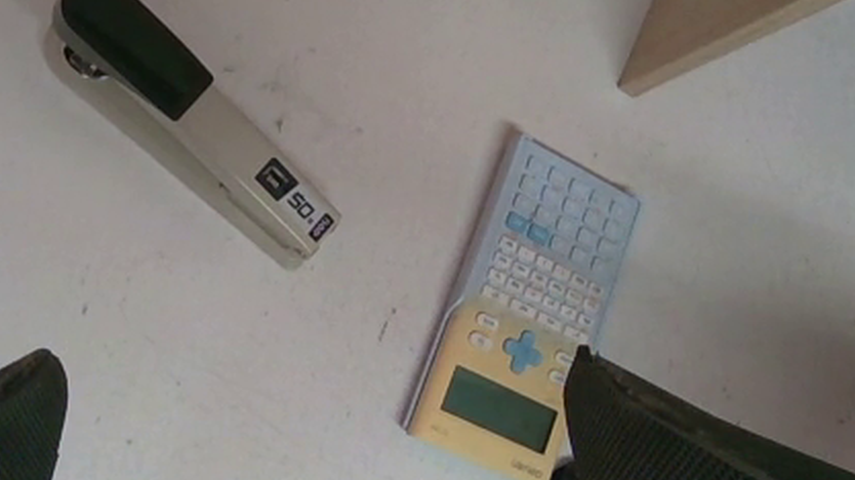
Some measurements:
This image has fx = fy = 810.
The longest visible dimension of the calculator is 15.8cm.
